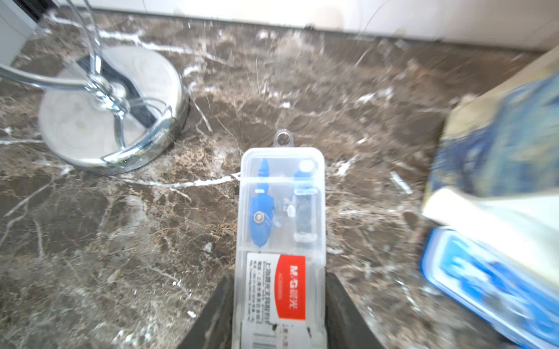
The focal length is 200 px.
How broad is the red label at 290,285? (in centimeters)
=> It's about 1.3 cm across.
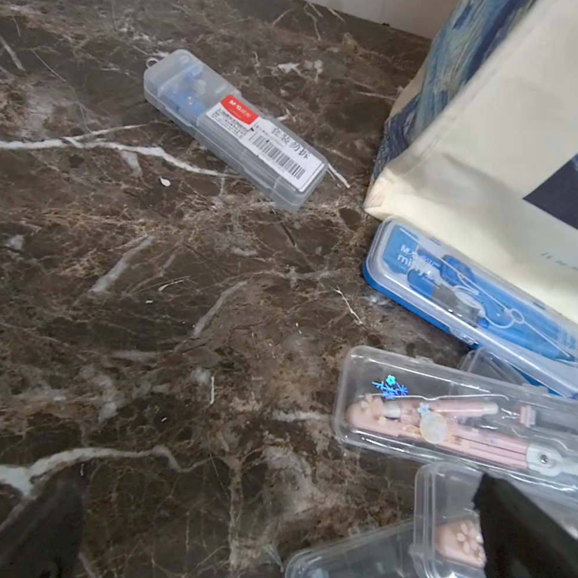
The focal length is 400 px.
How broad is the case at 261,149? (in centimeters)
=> It's about 4.0 cm across.
